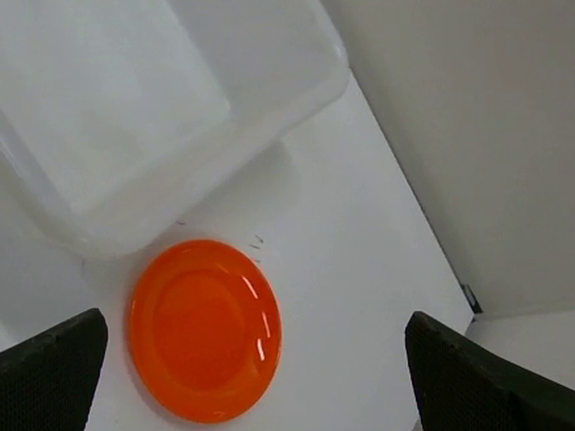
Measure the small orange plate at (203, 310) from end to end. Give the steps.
True span ~ 15.0 cm
Edge pixels: (204, 240), (204, 422)
Span in pixels = 422 - 240 = 182 px
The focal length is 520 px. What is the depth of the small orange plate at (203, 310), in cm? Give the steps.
Depth = focal length * true span / span in pixels = 520 * 15.0 / 182 = 42.9 cm
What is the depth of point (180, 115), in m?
0.466
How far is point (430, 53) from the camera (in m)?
0.629
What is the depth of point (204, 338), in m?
0.434
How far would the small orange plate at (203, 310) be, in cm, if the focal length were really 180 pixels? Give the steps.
Depth = focal length * true span / span in pixels = 180 * 15.0 / 182 = 14.8 cm
